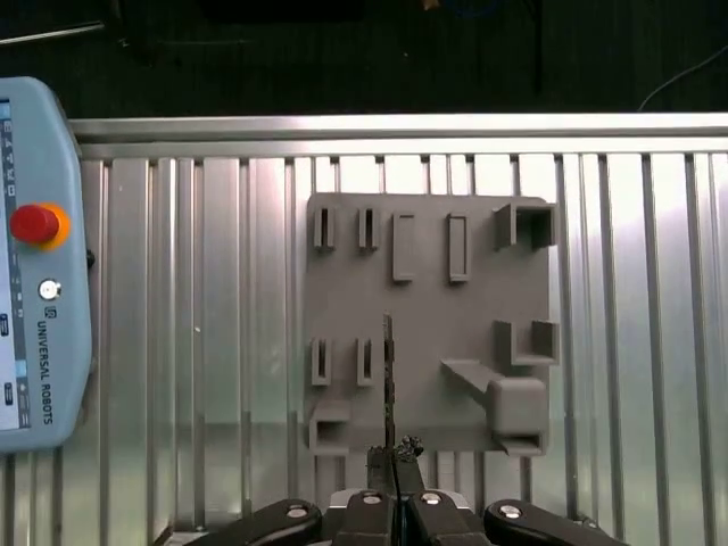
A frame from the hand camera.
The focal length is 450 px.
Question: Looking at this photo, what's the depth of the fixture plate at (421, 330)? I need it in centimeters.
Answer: 38.0

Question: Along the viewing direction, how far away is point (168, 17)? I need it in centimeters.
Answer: 120.7

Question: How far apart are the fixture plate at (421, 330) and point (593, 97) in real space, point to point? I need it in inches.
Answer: 45.3

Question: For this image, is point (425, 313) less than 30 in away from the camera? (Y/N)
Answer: Y

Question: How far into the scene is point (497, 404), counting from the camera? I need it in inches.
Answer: 9.6

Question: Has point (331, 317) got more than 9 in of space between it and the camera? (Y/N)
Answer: Y

